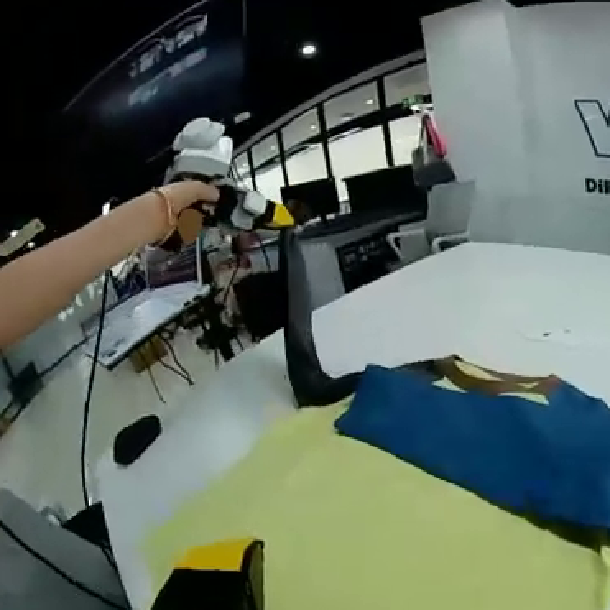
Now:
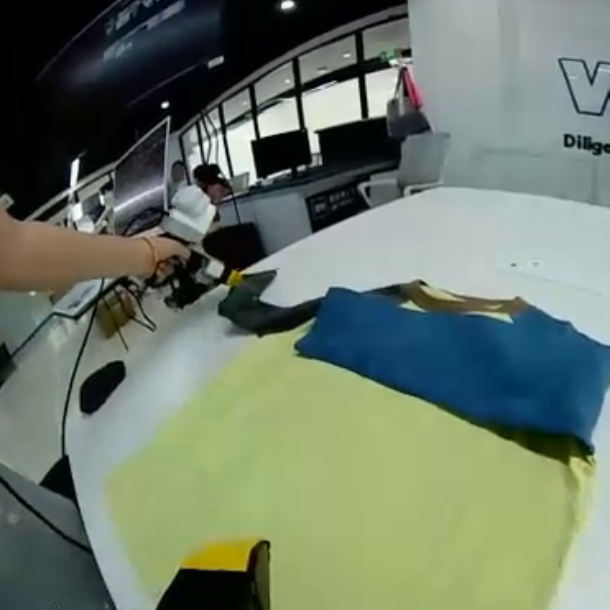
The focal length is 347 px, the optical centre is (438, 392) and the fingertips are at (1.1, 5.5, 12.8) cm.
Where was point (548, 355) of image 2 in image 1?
[581, 439]
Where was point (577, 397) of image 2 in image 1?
[609, 482]
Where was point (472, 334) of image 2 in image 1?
[508, 417]
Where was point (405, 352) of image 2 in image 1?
[442, 435]
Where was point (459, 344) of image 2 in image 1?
[495, 428]
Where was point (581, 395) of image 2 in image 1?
out of view
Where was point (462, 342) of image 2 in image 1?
[498, 426]
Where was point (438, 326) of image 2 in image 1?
[474, 408]
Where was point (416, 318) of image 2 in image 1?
[453, 398]
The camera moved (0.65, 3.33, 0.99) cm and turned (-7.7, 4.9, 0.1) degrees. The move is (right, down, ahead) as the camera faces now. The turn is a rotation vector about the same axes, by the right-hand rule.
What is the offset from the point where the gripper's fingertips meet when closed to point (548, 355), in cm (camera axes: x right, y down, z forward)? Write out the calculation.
Same point in image 1: (581, 439)
Lens distortion: too large to triangulate
Depth by eye ≈ 29.6 cm
Right of the camera ≈ 9.7 cm
Down from the camera ≈ -3.2 cm
From the fingertips = (right, down, depth) - fingertips = (9.7, -3.2, 29.6) - (1.1, 5.5, 12.8) = (8.6, -8.7, 16.8) cm
If I closed now, would that point be between the fingertips? no
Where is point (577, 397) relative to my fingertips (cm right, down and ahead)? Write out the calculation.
Same point in image 1: (609, 482)
Lens distortion: too large to triangulate
Depth by eye ≈ 24.1 cm
Right of the camera ≈ 10.2 cm
Down from the camera ≈ 0.3 cm
From the fingertips = (right, down, depth) - fingertips = (10.2, 0.3, 24.1) - (1.1, 5.5, 12.8) = (9.1, -5.2, 11.3) cm
If I closed now, would that point be between the fingertips? no
